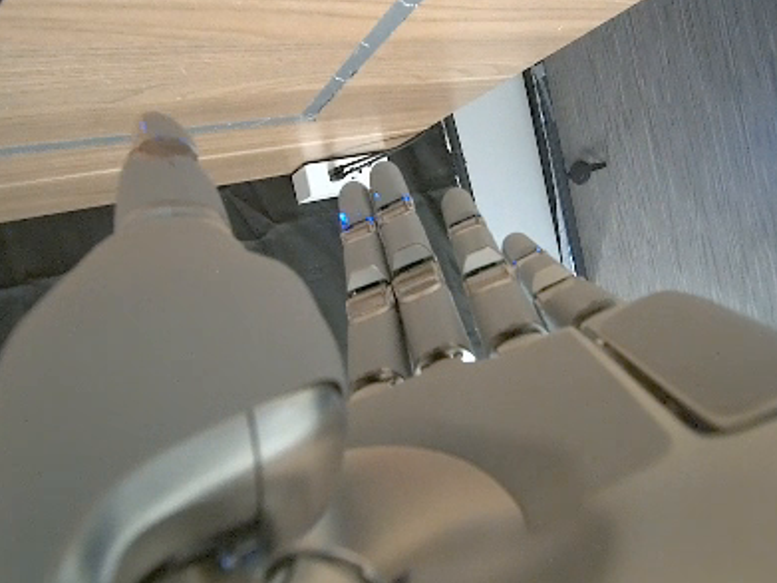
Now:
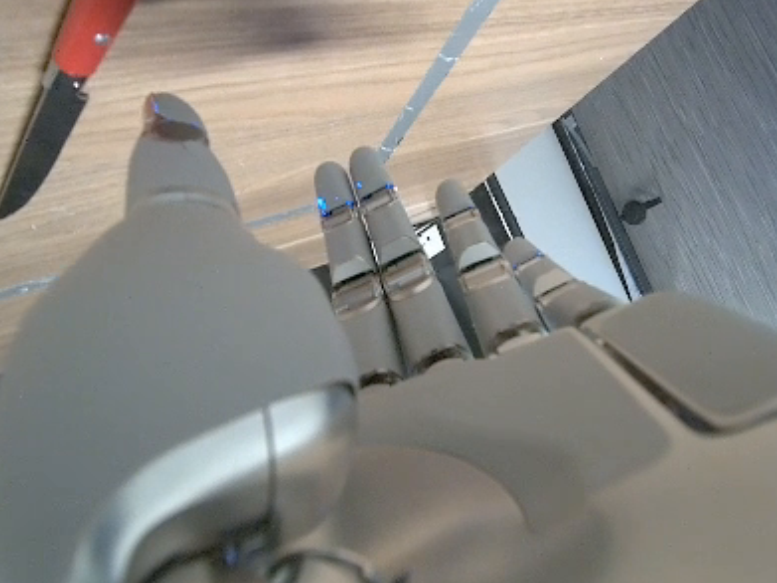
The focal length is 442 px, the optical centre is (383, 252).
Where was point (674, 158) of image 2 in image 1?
[626, 126]
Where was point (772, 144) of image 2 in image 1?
[712, 130]
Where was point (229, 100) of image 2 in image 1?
[172, 8]
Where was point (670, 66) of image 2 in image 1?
[642, 33]
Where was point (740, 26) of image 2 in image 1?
[712, 7]
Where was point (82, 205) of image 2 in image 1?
[4, 87]
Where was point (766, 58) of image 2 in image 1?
[727, 45]
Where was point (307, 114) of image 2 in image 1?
[256, 33]
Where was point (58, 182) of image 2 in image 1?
out of view
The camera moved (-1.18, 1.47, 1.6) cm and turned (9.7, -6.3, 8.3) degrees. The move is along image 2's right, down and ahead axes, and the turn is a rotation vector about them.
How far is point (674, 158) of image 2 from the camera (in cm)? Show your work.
Match in image 1: (626, 126)
Lens distortion: small, but non-square pixels can throw off triangulation
Estimated depth ≈ 144.3 cm
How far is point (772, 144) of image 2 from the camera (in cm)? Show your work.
Match in image 1: (712, 130)
Lens distortion: small, but non-square pixels can throw off triangulation
Estimated depth ≈ 123.3 cm
